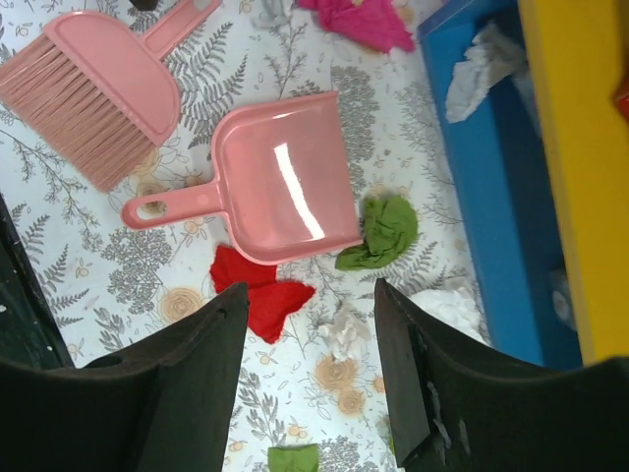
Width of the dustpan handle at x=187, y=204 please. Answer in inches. 1.0in.
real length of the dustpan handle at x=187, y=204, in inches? 3.1in.
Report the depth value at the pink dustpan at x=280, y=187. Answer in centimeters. 36.3cm.
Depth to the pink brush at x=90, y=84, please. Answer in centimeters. 31.4cm.
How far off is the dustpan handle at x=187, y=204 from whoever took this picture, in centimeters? 32.0cm.
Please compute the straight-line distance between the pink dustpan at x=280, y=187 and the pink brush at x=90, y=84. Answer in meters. 0.178m.
